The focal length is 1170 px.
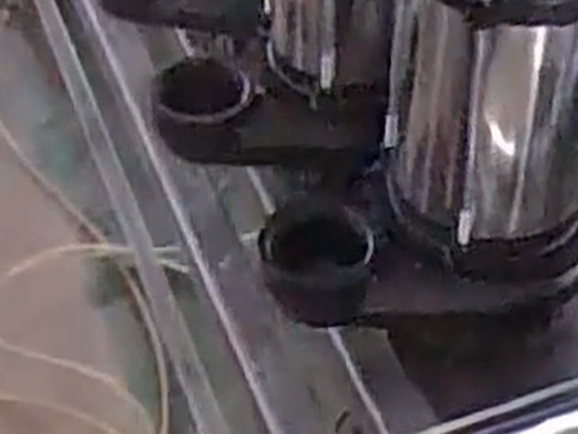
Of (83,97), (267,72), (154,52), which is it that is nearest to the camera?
(267,72)

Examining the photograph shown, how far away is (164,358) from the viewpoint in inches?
69.24

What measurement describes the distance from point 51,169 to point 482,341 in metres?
1.55

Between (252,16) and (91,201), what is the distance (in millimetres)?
1215

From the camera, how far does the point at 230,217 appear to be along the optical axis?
33.76 inches

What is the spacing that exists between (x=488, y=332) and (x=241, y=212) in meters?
0.21

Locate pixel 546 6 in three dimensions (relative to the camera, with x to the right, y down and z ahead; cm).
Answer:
(13.0, -10.6, 57.9)

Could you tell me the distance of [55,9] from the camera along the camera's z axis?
2.23 meters

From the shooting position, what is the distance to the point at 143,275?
6.244 feet

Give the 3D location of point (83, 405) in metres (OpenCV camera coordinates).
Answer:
(-0.295, 0.270, 1.706)

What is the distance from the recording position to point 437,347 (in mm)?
769

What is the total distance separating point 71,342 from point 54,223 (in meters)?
0.28

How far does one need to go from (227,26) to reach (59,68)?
1.29 meters

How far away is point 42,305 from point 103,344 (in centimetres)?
13.9

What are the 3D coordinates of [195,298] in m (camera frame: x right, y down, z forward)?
(-0.141, 0.122, 1.775)

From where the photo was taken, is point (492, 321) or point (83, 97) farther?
point (83, 97)

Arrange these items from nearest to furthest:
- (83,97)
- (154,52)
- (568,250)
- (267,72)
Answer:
1. (568,250)
2. (267,72)
3. (154,52)
4. (83,97)

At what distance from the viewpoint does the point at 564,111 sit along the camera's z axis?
2.194 ft

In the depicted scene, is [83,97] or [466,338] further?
[83,97]

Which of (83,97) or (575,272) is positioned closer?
(575,272)

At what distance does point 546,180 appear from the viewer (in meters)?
0.70

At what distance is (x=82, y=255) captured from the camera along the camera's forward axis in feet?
6.31

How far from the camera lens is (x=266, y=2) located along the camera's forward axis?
0.88 m
